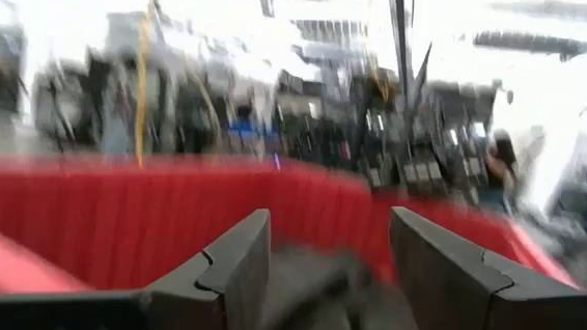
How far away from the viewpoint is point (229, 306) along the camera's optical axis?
0.064 m

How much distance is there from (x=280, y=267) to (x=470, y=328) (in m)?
0.468

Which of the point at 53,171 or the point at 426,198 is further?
the point at 426,198

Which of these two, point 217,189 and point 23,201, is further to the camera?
point 217,189

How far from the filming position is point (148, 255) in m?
0.441

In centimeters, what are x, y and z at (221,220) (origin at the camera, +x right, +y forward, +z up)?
(-12.3, 57.7, -9.5)

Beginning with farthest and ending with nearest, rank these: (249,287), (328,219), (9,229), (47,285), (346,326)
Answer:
(328,219), (346,326), (9,229), (47,285), (249,287)

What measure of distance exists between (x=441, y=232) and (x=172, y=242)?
0.455 m

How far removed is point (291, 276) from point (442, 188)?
0.288 metres

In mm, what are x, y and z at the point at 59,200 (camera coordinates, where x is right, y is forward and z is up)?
(-224, 322, -34)

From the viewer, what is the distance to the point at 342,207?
0.625m

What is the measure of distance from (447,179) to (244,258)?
554 millimetres

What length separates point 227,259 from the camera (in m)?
0.070

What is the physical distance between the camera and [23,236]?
0.297 meters

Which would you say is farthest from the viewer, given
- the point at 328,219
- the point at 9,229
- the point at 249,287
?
the point at 328,219

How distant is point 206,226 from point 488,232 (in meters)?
0.432

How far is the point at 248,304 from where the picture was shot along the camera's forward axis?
0.078 meters

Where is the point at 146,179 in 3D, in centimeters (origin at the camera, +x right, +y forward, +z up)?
(-18.1, 41.6, -1.7)

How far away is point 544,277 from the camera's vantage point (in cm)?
6.3

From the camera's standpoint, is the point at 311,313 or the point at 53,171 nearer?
the point at 53,171

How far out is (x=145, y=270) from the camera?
441mm

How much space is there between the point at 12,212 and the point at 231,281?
1.049ft

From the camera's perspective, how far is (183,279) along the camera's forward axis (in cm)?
6.3
